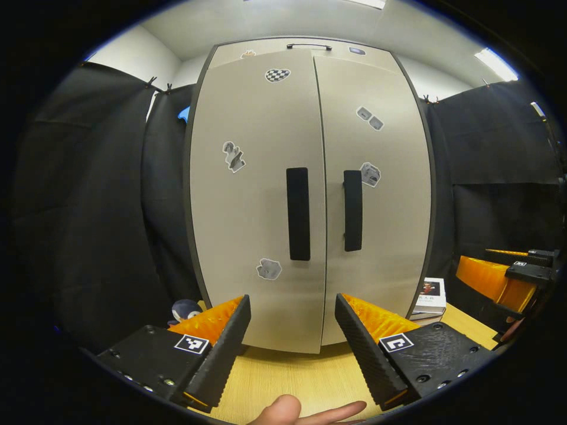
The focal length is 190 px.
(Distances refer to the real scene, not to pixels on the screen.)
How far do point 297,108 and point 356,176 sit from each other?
14.2 centimetres

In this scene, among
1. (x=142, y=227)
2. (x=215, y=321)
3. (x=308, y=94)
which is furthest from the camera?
(x=142, y=227)

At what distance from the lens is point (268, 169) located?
0.256 m

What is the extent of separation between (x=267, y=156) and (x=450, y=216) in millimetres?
1172

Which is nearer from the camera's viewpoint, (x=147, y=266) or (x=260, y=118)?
(x=260, y=118)

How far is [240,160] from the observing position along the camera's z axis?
0.855ft

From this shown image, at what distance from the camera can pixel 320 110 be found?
23.6cm

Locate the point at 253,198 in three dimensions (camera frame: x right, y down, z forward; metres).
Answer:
(-0.042, -0.022, 0.265)

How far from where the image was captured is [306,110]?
0.237 metres

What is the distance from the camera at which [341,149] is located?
0.244 meters

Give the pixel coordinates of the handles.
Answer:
(298,213)

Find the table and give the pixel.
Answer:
(287, 378)

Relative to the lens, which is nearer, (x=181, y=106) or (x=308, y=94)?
(x=308, y=94)

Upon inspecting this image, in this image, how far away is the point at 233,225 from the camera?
27.6cm

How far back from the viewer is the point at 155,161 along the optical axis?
0.745 metres

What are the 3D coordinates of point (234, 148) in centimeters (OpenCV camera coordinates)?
(-7.4, -10.8, 26.0)

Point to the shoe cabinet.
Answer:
[252,200]

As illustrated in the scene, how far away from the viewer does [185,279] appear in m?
0.866

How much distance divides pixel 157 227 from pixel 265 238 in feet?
2.590

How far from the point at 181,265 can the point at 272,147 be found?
2.949 ft
